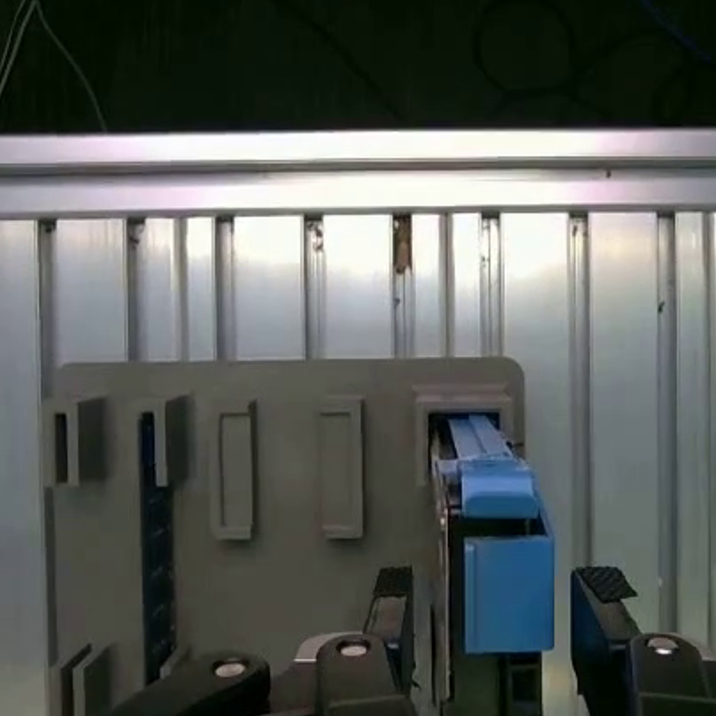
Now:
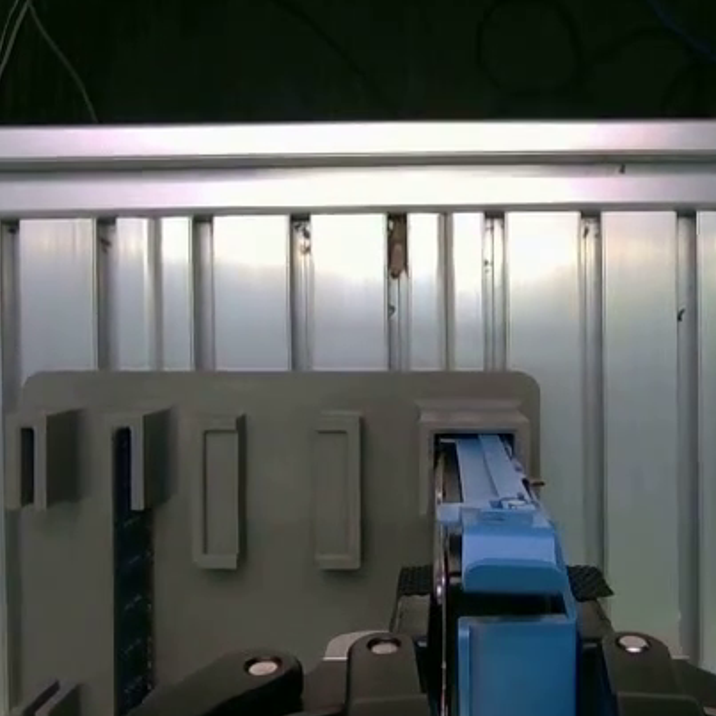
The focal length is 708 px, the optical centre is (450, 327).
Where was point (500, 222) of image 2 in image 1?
[495, 222]
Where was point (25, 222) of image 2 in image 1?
[62, 222]
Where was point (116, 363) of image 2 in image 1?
[145, 353]
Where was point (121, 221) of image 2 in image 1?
[150, 221]
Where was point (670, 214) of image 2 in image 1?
[652, 214]
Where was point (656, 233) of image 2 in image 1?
[639, 232]
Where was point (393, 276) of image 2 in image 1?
[398, 271]
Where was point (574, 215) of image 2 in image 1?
[564, 216]
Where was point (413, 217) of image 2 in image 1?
[416, 218]
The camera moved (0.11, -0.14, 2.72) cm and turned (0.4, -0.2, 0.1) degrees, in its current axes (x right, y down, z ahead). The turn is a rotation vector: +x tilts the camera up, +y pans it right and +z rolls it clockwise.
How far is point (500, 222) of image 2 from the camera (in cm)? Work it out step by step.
In image 1: (495, 222)
Lens distortion: small
Corrected for the turn = (495, 222) rotated by (-0.4, 0.2, -0.1) degrees = (497, 227)
Shift in y = 227 - 222 = 5 px, too small to triangulate
Depth ~ 29.4 cm
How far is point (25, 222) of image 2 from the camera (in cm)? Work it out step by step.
In image 1: (62, 222)
Lens distortion: small
Corrected for the turn = (62, 222) rotated by (-0.4, 0.2, -0.1) degrees = (65, 228)
Shift in x = 65 - 25 = 40 px
Pixels from centre = 65 - 450 = -385 px
Depth = (focal length * move right - pixels from centre * move ahead) / shift = (708 * 0.11 - (-385) * 2.72) / 40 = (77.88 - (-1047.2)) / 40 = 1125.08 / 40 = 28.1 cm
